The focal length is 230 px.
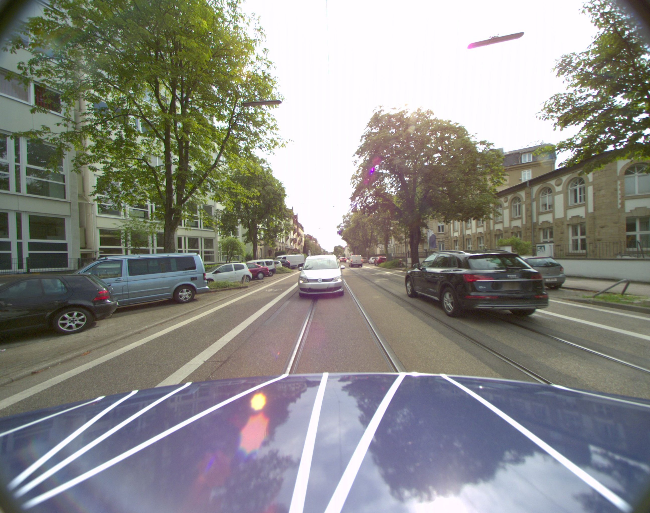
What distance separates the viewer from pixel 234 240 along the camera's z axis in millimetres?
28837

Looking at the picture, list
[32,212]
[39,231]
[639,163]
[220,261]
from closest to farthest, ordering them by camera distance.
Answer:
1. [639,163]
2. [32,212]
3. [39,231]
4. [220,261]

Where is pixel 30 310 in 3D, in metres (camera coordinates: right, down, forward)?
(-6.36, 1.12, 4.92)

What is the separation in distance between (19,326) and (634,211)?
28.9 metres

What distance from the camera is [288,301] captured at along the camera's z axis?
29.6 feet

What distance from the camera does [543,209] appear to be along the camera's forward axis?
67.2ft

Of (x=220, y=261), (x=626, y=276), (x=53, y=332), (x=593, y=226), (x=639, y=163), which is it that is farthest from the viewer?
(x=220, y=261)

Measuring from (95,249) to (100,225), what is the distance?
5.72 feet

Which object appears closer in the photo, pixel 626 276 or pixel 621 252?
pixel 626 276

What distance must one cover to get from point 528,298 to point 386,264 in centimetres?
2979

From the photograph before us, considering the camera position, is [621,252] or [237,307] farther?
[621,252]

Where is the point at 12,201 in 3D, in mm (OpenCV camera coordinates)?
(-14767, -2722, 10758)

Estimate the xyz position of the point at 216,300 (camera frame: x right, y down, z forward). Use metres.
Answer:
(-4.72, 1.78, 9.82)

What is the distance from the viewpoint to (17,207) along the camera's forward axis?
10869 mm

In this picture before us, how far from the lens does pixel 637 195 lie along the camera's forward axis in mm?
15084

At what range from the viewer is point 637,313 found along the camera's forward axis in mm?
5825

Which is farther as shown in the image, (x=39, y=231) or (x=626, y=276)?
(x=39, y=231)

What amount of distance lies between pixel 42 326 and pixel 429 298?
9.35m

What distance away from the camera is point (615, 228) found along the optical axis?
15.3 metres

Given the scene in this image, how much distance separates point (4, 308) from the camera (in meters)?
4.79

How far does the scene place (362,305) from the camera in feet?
25.5

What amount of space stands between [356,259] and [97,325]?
2899 centimetres

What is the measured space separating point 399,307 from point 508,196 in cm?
2501
